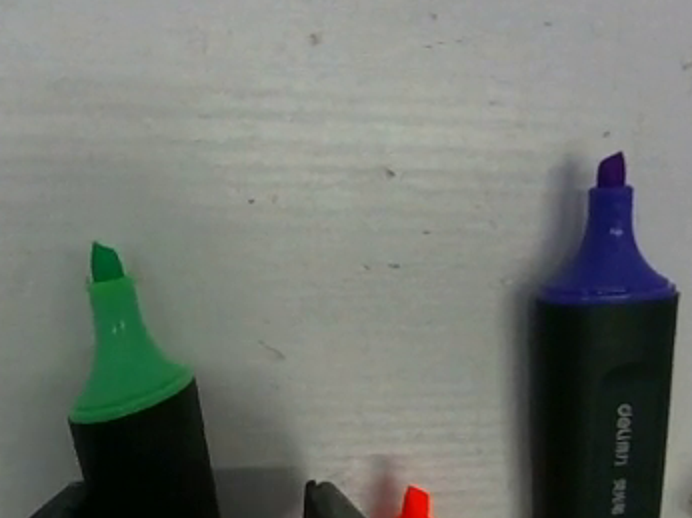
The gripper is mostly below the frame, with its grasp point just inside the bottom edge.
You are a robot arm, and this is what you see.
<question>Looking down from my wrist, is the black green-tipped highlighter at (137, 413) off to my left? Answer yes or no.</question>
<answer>Yes.</answer>
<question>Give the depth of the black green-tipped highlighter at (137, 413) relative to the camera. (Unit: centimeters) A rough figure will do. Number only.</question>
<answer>12</answer>
